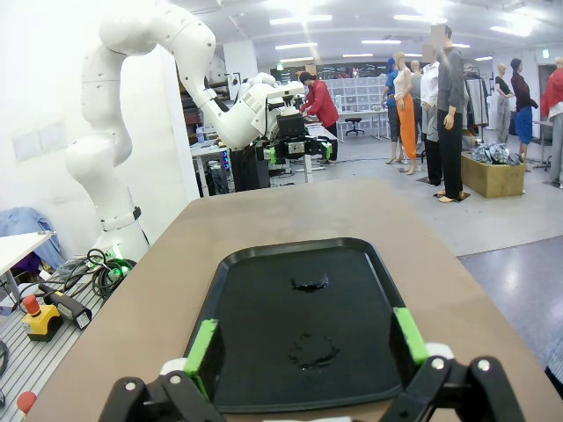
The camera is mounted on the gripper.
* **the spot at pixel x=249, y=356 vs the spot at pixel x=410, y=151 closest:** the spot at pixel x=249, y=356
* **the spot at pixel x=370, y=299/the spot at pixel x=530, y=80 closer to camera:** the spot at pixel x=370, y=299
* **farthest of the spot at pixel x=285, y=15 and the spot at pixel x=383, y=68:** the spot at pixel x=383, y=68
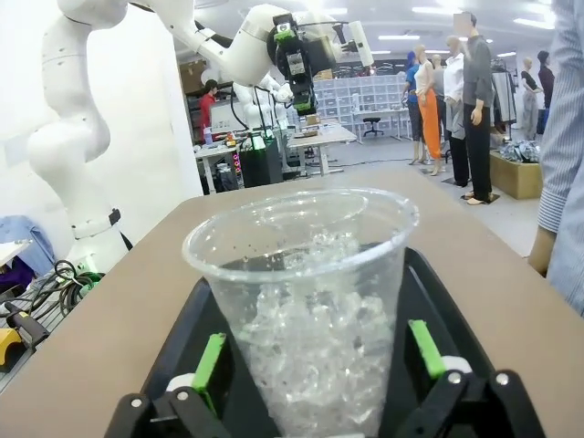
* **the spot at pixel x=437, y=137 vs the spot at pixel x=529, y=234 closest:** the spot at pixel x=529, y=234
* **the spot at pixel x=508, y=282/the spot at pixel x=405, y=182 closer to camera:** the spot at pixel x=508, y=282
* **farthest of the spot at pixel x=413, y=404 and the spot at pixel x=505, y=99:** the spot at pixel x=505, y=99
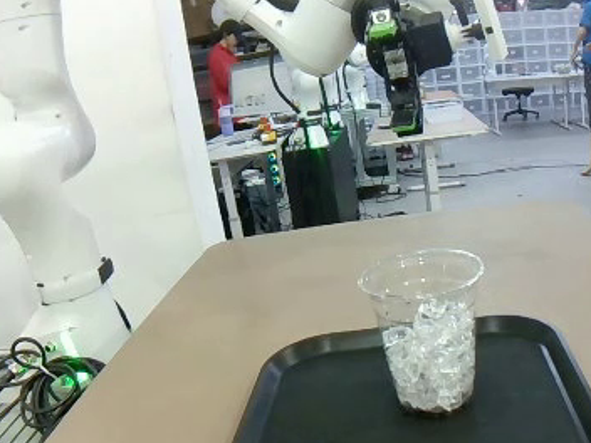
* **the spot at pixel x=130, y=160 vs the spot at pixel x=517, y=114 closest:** the spot at pixel x=130, y=160
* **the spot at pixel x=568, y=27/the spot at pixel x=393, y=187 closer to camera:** the spot at pixel x=393, y=187
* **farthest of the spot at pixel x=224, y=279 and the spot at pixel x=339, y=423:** the spot at pixel x=224, y=279
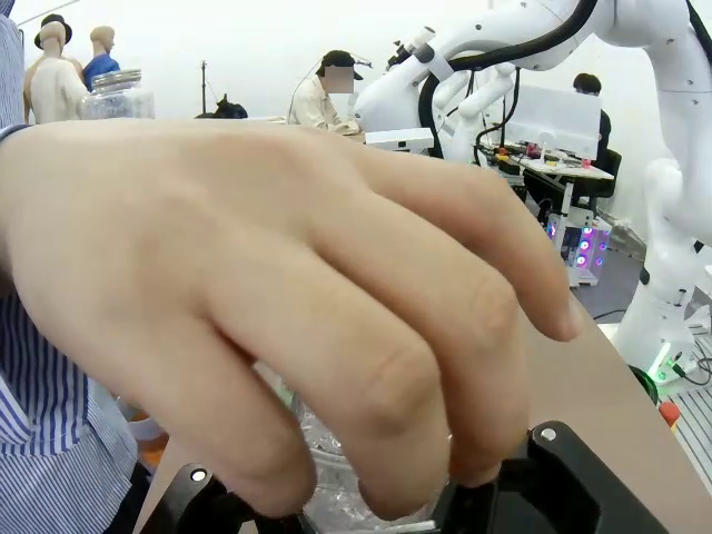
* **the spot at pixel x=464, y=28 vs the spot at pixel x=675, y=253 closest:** the spot at pixel x=464, y=28
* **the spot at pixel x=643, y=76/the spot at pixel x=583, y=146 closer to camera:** the spot at pixel x=583, y=146
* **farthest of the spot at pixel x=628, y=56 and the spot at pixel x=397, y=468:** the spot at pixel x=628, y=56
